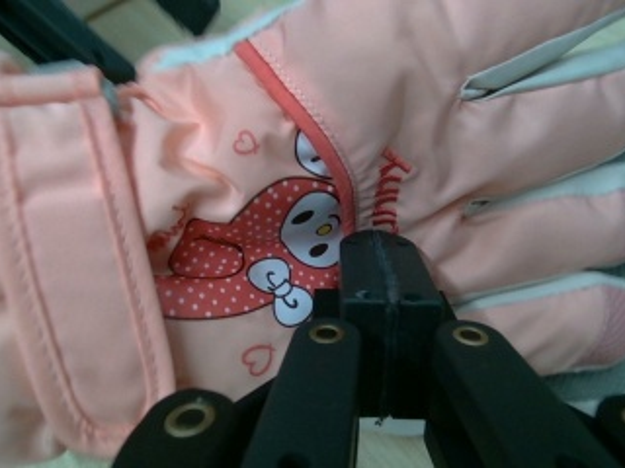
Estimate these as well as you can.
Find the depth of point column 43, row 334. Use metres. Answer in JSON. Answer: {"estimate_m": 0.076}
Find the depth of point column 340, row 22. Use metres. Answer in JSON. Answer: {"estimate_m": 0.082}
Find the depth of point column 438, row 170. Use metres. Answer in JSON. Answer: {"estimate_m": 0.092}
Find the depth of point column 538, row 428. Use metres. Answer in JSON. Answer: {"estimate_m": 0.049}
